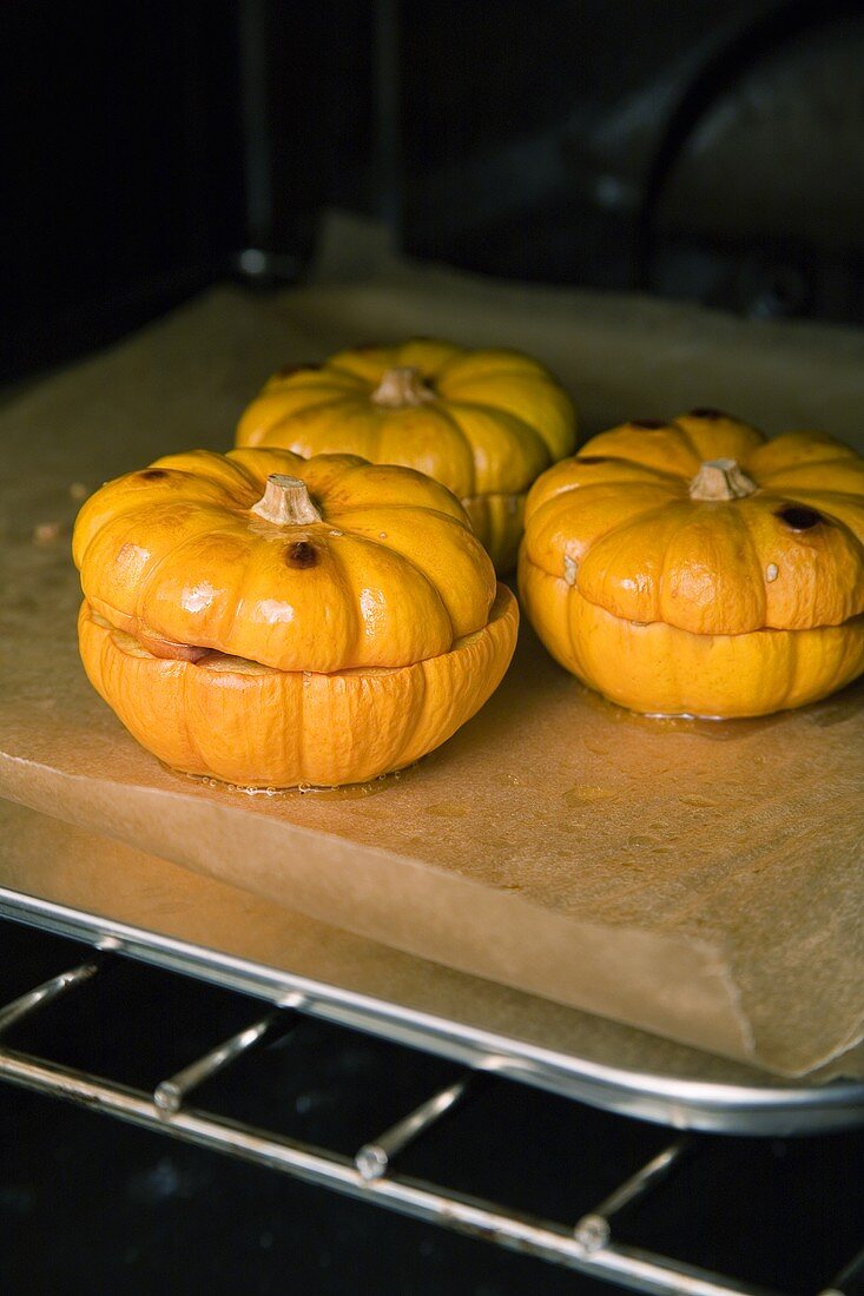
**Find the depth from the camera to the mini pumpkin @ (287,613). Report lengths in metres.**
0.604 m.

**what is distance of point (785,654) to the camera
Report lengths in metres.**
0.660 m.

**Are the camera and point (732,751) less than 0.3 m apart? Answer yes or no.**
No.

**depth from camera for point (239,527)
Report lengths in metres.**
0.632 m.

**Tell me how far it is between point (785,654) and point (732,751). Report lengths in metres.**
0.029 m.

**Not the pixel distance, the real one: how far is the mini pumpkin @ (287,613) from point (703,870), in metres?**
0.115 m.

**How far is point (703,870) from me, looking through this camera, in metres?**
0.601 m.

